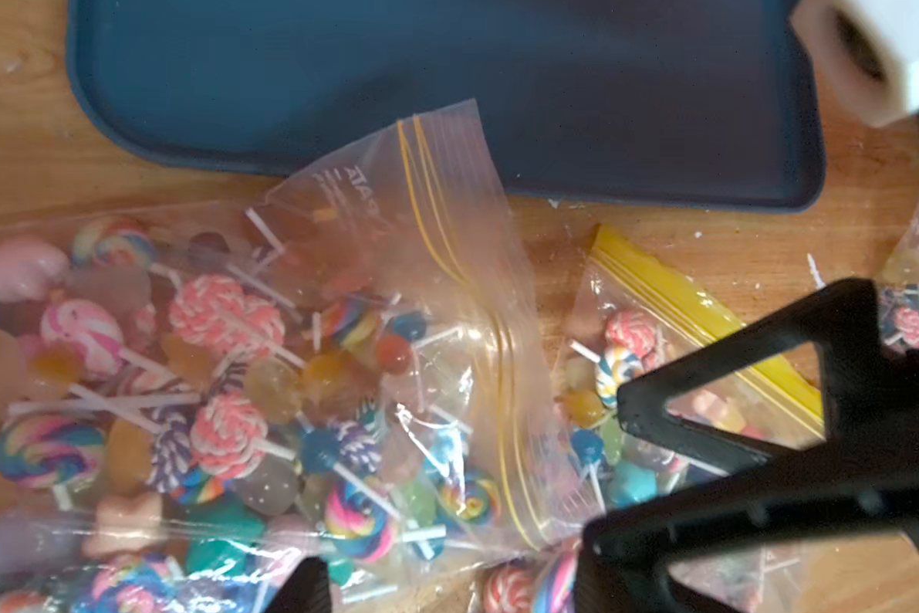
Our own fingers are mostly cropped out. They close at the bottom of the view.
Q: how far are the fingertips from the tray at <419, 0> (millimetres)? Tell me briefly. 228 millimetres from the fingertips.
